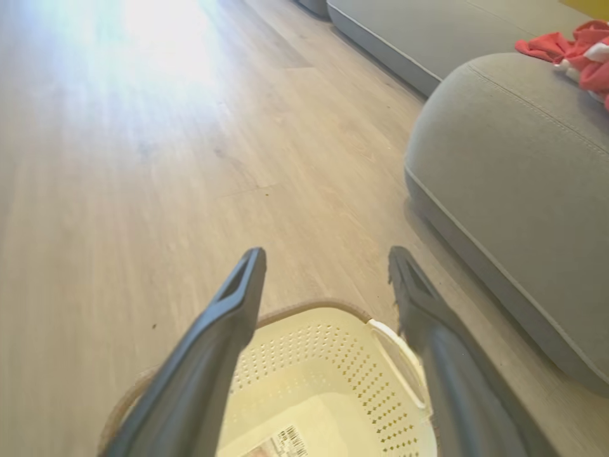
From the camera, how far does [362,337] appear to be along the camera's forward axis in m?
0.39

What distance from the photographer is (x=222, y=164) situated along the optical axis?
78.1 centimetres

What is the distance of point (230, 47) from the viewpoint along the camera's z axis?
1246 mm

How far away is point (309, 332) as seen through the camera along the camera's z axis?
416 mm

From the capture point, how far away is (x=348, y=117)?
38.88 inches

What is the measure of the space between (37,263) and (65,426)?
28.9 cm

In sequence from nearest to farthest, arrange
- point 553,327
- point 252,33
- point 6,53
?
point 553,327 < point 6,53 < point 252,33

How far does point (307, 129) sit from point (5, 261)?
722mm

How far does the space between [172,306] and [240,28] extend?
1352mm

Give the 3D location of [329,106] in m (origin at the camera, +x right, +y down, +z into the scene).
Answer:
(0.083, -0.408, 1.019)

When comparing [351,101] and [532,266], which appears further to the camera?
[351,101]

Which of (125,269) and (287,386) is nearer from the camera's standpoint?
(287,386)

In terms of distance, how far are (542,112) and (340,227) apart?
416mm

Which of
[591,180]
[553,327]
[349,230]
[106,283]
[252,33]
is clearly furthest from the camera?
[252,33]

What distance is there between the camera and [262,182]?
0.75 metres

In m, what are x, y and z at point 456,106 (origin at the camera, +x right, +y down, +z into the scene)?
(0.258, -0.209, 0.496)

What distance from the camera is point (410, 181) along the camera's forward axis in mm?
645

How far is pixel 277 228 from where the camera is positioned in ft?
2.17

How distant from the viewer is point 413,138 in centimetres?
60.6

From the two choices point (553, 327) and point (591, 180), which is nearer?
point (591, 180)

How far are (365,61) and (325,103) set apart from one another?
468mm

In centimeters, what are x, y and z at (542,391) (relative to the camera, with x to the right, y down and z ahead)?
(39.8, 27.6, 47.7)

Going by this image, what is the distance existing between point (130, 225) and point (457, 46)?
1027 mm
